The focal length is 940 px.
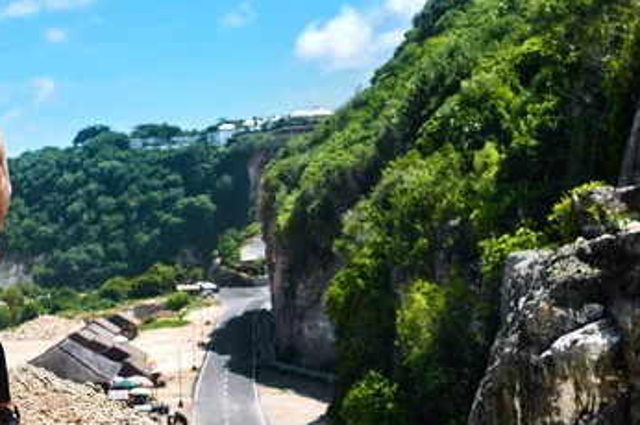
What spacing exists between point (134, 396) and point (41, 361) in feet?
20.6

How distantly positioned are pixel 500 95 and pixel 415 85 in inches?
444

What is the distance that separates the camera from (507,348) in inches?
478

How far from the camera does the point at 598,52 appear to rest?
26.0 m

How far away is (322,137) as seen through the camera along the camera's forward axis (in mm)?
65914

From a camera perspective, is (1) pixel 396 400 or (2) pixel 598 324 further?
(1) pixel 396 400

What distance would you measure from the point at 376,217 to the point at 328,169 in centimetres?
1466

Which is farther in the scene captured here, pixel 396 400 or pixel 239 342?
pixel 239 342

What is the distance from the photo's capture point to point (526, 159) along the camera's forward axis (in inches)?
1085

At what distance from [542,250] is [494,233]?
1252 centimetres

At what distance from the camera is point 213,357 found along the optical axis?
192 ft

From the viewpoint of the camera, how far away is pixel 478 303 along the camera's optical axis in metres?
25.3

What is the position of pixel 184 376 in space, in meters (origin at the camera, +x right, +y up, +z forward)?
(-7.69, -9.26, 53.00)

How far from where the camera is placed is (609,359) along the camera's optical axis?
10127 millimetres

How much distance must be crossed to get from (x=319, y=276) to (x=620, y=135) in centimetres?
3099

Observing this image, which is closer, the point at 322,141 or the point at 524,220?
the point at 524,220

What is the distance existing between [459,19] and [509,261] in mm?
41962

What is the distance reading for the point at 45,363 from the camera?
34.1 metres

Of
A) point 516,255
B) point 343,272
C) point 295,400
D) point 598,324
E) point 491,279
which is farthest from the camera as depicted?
point 295,400

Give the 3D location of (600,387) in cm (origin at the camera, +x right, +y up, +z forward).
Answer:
(302, -189, 1020)

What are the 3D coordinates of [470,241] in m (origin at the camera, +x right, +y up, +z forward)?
(4.39, -0.84, 27.58)

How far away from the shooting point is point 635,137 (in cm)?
1806

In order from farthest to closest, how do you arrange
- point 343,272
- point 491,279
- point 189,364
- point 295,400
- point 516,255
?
1. point 189,364
2. point 295,400
3. point 343,272
4. point 491,279
5. point 516,255
